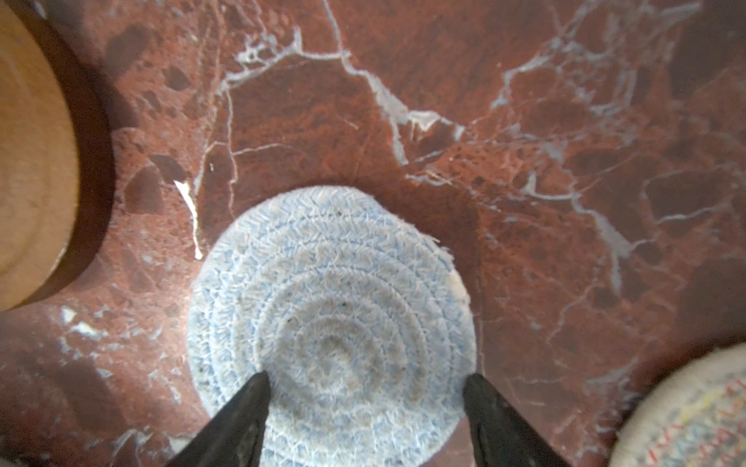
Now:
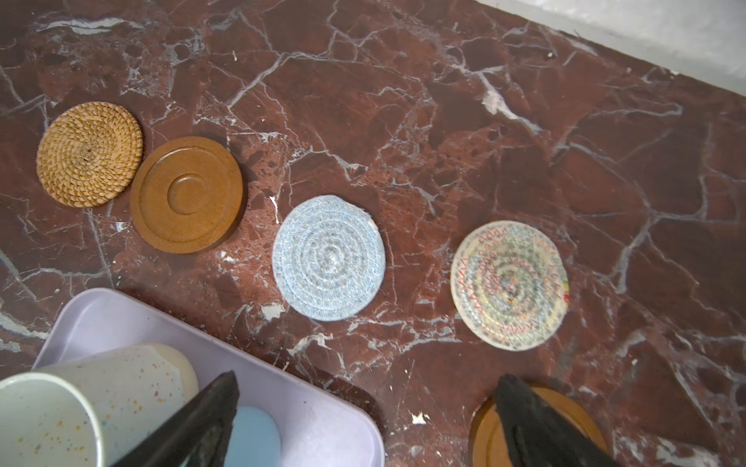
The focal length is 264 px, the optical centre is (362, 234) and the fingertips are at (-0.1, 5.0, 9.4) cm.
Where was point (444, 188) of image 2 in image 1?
[669, 224]
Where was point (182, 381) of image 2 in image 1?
out of view
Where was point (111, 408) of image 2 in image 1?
out of view
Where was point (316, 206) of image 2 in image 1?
[303, 220]
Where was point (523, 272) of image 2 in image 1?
out of view
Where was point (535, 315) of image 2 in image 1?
out of view
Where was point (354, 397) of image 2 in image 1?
out of view
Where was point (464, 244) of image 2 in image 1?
[683, 389]
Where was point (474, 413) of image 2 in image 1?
out of view
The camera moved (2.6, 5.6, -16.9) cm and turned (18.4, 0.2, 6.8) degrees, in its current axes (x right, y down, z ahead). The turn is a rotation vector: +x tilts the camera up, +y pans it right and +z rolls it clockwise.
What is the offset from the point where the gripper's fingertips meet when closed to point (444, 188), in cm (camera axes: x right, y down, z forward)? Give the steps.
In image 1: (669, 224)
Lens distortion: small
Corrected for the turn = (669, 224) rotated by (-18.4, -0.2, -6.8) degrees = (674, 273)
Shift in x = 674 - 444 = 230 px
Pixels from centre = 674 - 362 = 312 px
Depth = (focal length * move right - pixels from centre * move ahead) / shift = (264 * 2.6 - 312 * (-16.9)) / 230 = (686.4 - (-5272.8)) / 230 = 5959.2 / 230 = 25.9 cm
Right of the camera: about 8.0 cm
Down from the camera: about -4.3 cm
Offset = (right, down, depth) - fingertips = (8.0, -4.3, 25.9) - (-0.1, 5.0, 9.4) = (8.1, -9.3, 16.5) cm
Is that point where the fingertips would close? no
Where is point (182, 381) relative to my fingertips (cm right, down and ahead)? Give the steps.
In image 1: out of view, so can't triangulate
Depth by eye: about 20.5 cm
Right of the camera: about -14.1 cm
Down from the camera: about 10.7 cm
Offset = (right, down, depth) - fingertips = (-14.1, 10.7, 20.5) - (-0.1, 5.0, 9.4) = (-14.0, 5.7, 11.1) cm
Is that point where the fingertips would close? no
